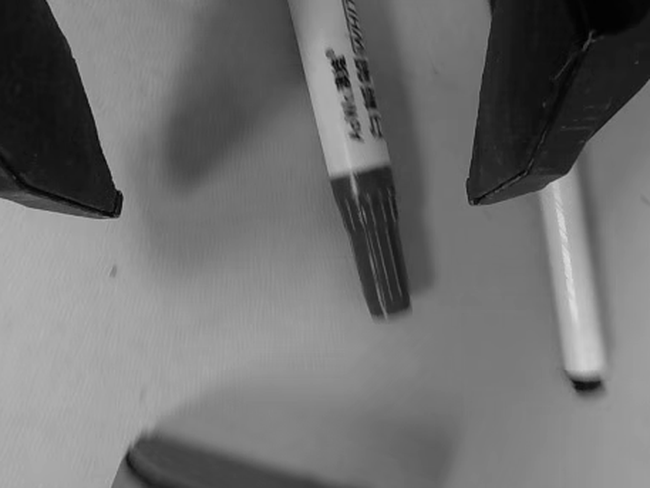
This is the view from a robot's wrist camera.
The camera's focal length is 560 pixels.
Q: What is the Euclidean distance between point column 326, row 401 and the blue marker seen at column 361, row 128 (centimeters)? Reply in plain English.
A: It comes to 6.4 centimetres.
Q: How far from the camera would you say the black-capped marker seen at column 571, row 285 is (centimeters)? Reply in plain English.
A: Around 13.9 centimetres.
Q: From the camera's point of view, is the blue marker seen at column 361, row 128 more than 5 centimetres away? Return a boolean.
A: true
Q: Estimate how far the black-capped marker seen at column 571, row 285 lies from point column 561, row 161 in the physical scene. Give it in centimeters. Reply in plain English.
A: Somewhere around 7.4 centimetres.
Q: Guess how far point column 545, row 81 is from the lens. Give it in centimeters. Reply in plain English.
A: Roughly 6.5 centimetres from the viewpoint.
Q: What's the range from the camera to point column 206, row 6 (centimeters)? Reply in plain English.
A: The depth is 12.6 centimetres.
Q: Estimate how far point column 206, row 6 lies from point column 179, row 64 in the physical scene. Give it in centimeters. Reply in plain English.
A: It comes to 1.5 centimetres.
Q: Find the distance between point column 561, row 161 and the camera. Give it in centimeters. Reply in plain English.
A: It's roughly 7.5 centimetres from the lens.
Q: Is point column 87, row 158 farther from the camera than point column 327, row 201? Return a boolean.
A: false
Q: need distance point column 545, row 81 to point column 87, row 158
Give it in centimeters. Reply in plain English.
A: Around 7.3 centimetres, point to point.
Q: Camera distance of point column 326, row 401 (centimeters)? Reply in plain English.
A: 13.3 centimetres from the camera.
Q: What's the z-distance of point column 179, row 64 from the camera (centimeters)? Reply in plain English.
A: 12.5 centimetres, roughly.
